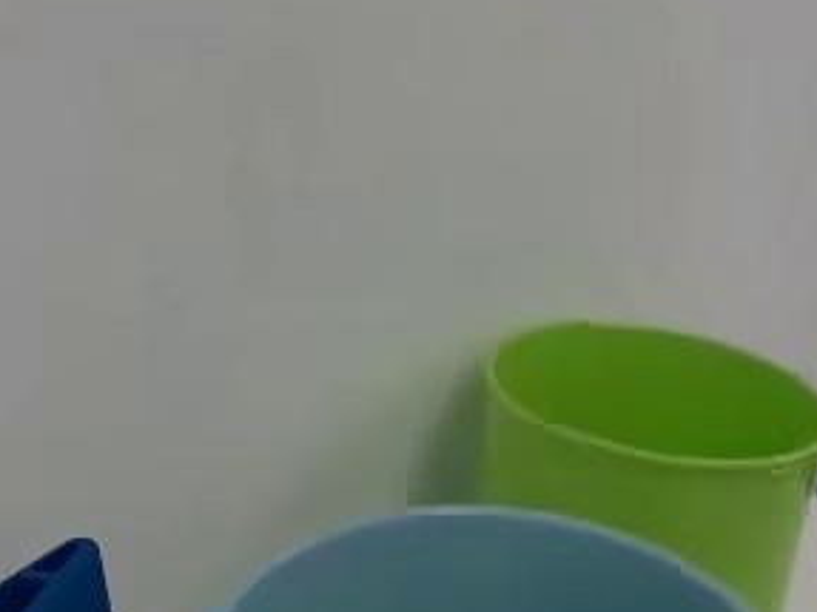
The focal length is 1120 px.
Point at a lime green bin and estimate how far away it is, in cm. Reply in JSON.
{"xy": [673, 465], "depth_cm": 45.5}
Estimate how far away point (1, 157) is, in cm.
34.9
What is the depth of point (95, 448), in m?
0.403
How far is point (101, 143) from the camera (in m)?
0.372
